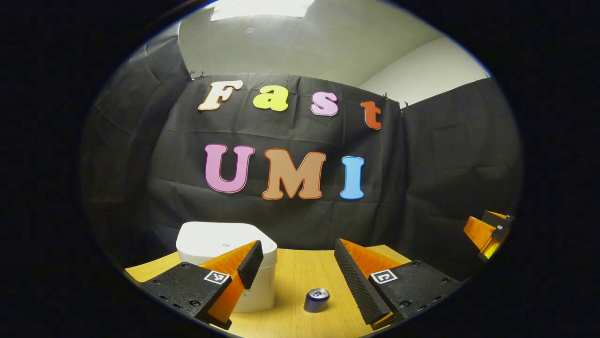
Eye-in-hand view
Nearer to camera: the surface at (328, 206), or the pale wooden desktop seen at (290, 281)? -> pale wooden desktop seen at (290, 281)
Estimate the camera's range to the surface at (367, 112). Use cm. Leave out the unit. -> 88.0
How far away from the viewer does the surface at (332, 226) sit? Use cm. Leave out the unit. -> 79.2
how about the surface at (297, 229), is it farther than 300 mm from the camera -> Yes.
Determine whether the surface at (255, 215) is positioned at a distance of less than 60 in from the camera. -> Yes.
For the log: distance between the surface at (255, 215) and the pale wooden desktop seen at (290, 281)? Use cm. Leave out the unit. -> 43.5
